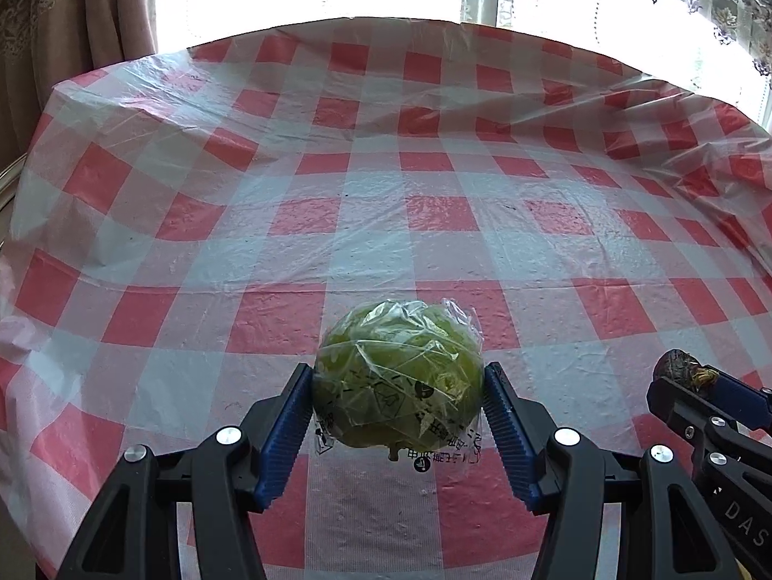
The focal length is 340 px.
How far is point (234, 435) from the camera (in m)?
0.071
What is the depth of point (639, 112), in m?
0.406
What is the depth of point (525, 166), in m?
0.372
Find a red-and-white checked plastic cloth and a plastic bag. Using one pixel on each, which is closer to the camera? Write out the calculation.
Red-and-white checked plastic cloth: pixel (210, 203), depth ≈ 29.0 cm
Plastic bag: pixel (398, 369), depth ≈ 9.2 cm
Depths: 9.2 < 29.0
Closer to the camera: plastic bag
